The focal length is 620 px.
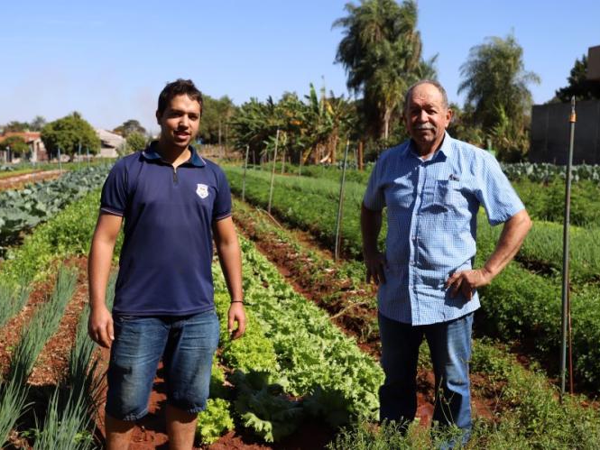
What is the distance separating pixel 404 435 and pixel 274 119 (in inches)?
1503

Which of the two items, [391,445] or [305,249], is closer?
[391,445]

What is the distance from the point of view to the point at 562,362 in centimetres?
455

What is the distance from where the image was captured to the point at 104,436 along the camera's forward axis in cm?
347

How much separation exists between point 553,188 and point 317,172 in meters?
15.4

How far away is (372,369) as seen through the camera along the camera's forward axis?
4.35m

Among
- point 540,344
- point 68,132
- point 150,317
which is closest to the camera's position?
point 150,317

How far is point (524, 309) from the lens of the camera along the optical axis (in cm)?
605

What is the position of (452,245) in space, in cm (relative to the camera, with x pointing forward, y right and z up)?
(308, 76, -10)

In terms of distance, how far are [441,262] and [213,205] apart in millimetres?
1161

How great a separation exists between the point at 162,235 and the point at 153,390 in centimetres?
218

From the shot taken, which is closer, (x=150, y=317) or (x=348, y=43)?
(x=150, y=317)

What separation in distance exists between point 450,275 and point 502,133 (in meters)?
35.9

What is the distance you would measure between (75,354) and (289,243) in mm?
7624

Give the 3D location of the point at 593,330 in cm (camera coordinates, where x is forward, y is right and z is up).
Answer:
(524, 249, -90)

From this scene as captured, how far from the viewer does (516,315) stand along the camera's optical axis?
615 centimetres

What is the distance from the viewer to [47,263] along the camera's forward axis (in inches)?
316

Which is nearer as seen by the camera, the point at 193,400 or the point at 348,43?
the point at 193,400

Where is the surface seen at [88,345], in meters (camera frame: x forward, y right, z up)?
(3.53, -1.21, -0.70)

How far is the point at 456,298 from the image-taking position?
3.08 metres

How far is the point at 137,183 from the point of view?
2699 mm

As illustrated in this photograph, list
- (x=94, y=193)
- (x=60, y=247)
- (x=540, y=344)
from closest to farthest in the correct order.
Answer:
(x=540, y=344) < (x=60, y=247) < (x=94, y=193)

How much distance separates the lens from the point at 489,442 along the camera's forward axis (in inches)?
111
